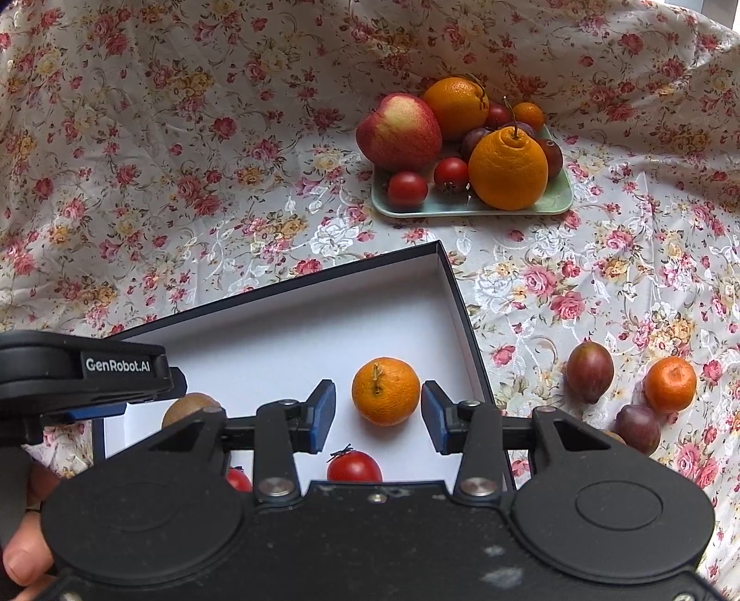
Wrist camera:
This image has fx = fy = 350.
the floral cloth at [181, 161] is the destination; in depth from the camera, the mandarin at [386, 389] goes farther
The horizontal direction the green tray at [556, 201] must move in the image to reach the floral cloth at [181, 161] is left.
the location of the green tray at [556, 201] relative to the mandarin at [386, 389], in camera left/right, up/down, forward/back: 0.157 m to the right, 0.143 m up and 0.082 m forward
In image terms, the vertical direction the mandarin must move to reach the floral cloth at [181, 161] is up.
